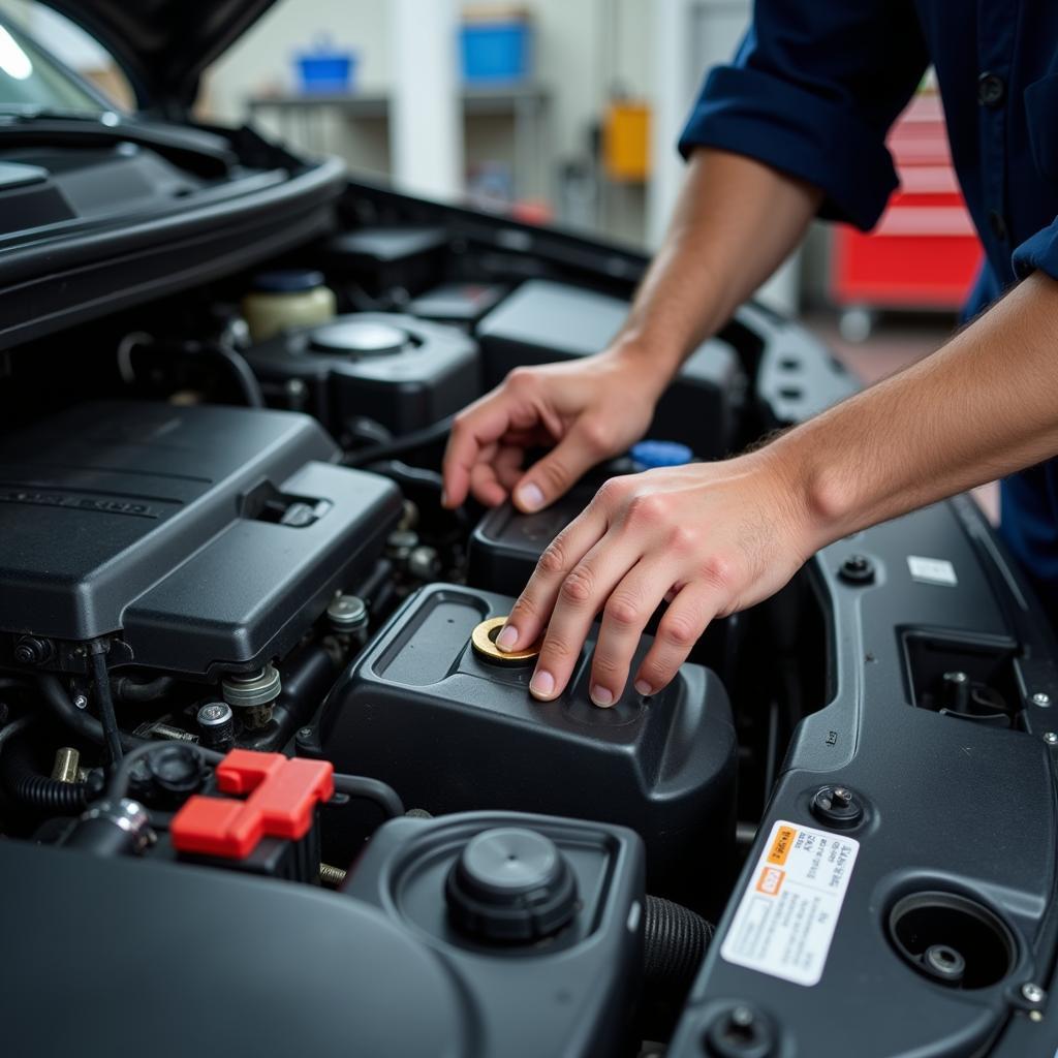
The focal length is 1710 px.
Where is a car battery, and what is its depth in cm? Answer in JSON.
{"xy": [535, 743], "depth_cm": 86.1}
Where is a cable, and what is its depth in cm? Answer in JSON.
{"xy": [104, 702], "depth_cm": 88.8}
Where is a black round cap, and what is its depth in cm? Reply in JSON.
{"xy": [511, 887], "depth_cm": 73.0}
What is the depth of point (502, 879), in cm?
73.4
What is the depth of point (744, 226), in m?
1.276
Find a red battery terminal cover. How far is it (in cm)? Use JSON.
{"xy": [258, 810], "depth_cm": 75.8}
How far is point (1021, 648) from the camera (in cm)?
102.4
